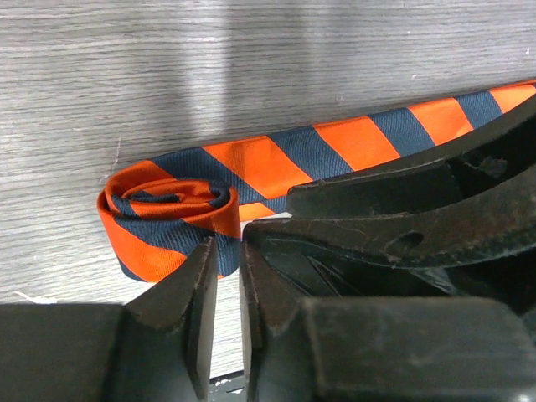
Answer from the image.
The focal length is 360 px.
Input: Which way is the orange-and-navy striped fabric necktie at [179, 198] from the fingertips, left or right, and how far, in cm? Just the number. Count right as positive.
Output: -2.0
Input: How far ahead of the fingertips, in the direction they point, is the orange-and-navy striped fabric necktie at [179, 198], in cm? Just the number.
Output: 1.9
